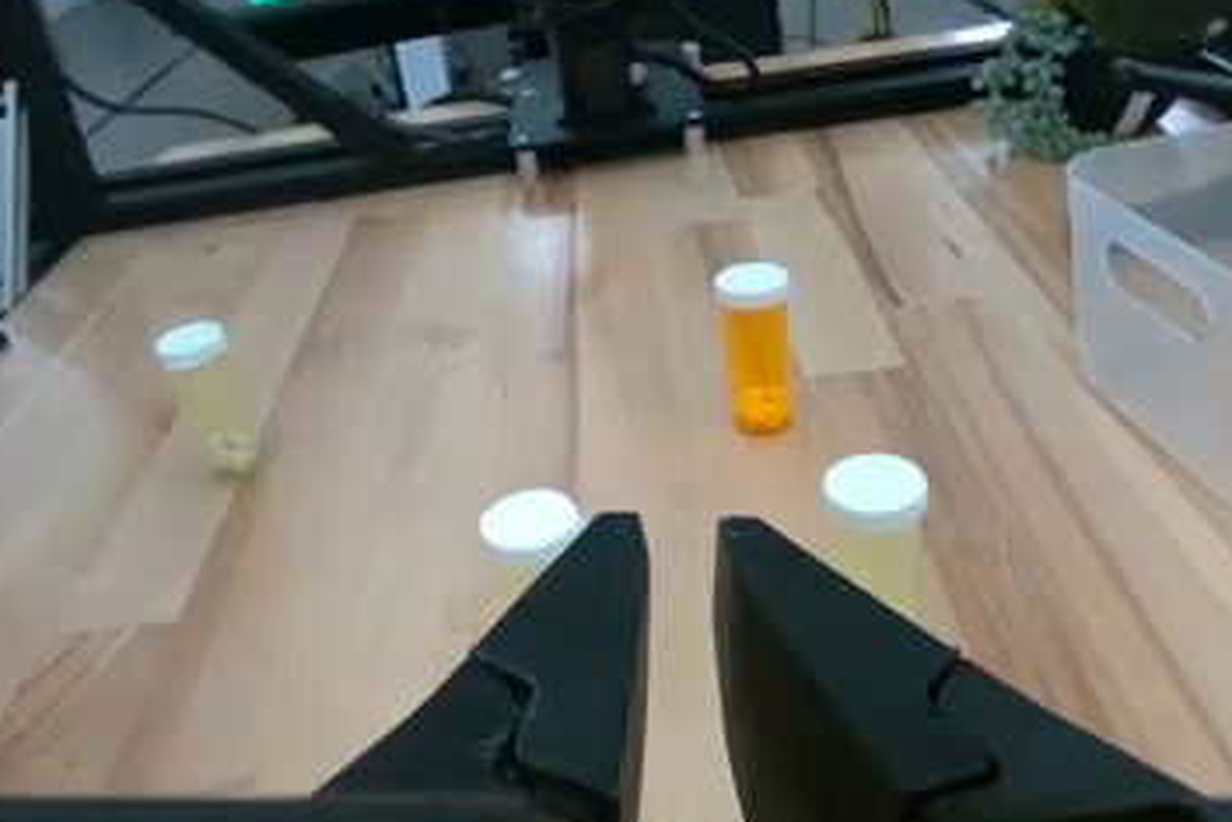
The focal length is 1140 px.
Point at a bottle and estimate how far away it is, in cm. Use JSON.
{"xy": [190, 344], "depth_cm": 43.1}
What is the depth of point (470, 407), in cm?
47.9
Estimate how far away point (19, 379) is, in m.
0.57
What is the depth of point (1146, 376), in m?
0.38
